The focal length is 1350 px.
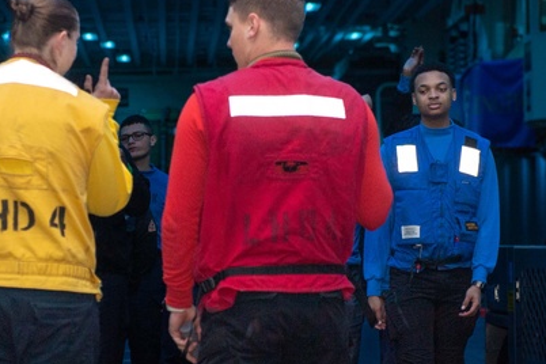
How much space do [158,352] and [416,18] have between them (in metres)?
24.7

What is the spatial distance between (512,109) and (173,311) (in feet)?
62.5

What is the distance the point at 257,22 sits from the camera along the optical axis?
3691mm

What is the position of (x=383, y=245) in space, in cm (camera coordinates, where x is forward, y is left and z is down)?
(619, -50, 28)

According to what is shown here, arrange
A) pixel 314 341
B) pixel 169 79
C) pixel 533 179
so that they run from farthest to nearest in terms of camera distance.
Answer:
pixel 169 79 → pixel 533 179 → pixel 314 341

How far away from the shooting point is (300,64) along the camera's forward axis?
3659 millimetres

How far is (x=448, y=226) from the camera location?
6110 millimetres

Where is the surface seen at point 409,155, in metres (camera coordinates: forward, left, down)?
(6.23, -0.61, -0.12)

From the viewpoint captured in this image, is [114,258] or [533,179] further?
[533,179]

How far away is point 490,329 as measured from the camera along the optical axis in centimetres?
795

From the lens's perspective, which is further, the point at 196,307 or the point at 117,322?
the point at 117,322

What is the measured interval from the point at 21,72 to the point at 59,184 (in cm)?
33

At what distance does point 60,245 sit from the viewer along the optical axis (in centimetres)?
357

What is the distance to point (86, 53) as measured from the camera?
3560cm

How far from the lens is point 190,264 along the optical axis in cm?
361

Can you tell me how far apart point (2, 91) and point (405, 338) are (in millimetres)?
2977

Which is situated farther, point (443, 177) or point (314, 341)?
point (443, 177)

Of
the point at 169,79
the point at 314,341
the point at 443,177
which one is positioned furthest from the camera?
the point at 169,79

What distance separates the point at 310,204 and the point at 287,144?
17 centimetres

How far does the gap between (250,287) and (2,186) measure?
71 cm

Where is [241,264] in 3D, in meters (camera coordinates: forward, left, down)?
(3.50, 0.08, 0.21)

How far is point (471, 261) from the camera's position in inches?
243

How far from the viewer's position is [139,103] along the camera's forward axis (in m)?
39.6
